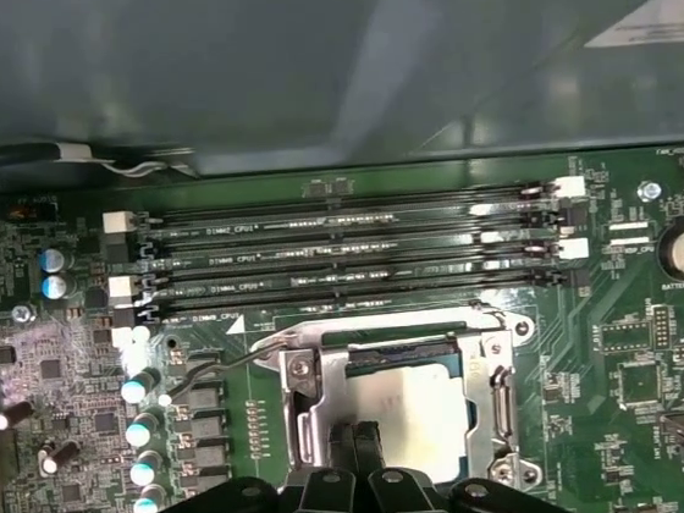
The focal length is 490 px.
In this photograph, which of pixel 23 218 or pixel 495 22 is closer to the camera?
pixel 495 22

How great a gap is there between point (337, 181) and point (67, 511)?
15.3cm

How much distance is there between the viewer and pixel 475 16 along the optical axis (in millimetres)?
62

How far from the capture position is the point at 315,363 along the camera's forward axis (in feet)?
0.559

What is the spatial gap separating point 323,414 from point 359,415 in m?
0.013

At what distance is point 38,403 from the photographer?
167mm

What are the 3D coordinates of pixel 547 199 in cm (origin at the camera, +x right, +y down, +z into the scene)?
(7.1, -2.0, 16.9)

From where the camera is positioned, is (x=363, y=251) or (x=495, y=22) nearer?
(x=495, y=22)

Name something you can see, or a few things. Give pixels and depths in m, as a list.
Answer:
- green board (619, 321): 0.185 m
- socket (302, 376): 0.170 m

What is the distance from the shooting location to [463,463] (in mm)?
174

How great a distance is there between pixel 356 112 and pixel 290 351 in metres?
0.092

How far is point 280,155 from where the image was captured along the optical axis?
15.0 cm

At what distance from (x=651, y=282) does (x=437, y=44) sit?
0.159m

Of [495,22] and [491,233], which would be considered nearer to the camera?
[495,22]

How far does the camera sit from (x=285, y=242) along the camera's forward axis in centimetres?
17.1

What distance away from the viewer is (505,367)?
0.578 ft

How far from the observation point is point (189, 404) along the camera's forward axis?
165mm

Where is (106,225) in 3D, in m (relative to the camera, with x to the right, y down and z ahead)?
(-0.074, -0.010, 0.149)
